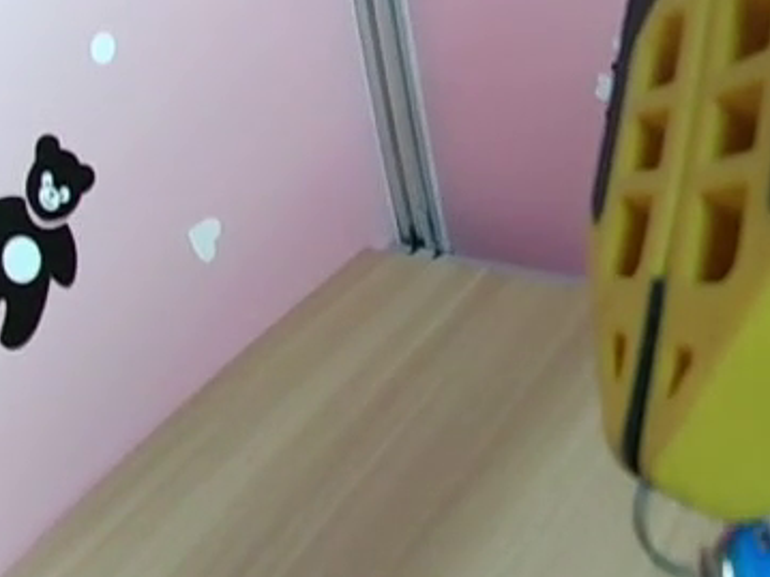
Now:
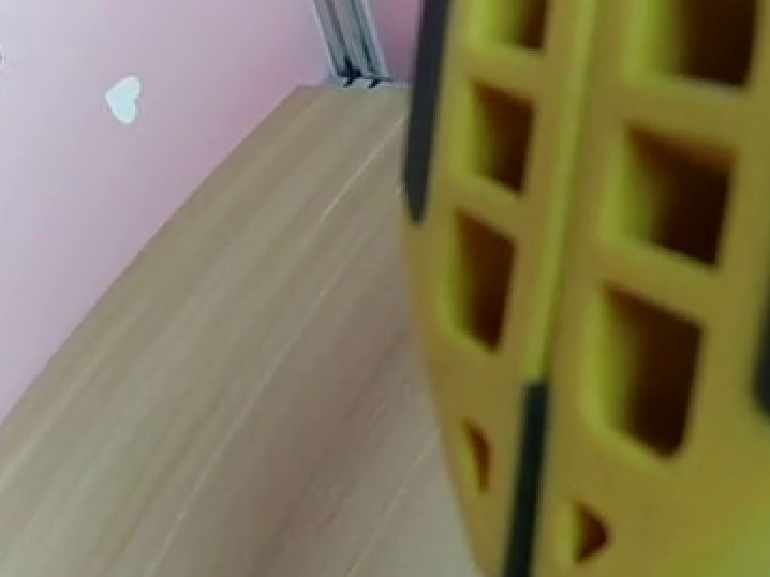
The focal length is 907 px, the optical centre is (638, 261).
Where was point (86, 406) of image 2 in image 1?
[146, 518]
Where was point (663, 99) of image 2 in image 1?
moved
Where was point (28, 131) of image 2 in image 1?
[114, 252]
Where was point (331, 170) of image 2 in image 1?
[396, 333]
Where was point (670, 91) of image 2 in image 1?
moved
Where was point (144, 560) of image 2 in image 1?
out of view
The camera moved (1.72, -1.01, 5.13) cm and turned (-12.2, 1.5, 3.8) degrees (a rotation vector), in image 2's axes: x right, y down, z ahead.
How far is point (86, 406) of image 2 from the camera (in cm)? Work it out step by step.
Same point in image 1: (146, 518)
Lens distortion: too large to triangulate
Depth by eye ≈ 50.4 cm
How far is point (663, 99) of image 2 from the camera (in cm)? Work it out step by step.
Same point in image 1: it moved, so can't triangulate
Depth by eye ≈ 5.5 cm
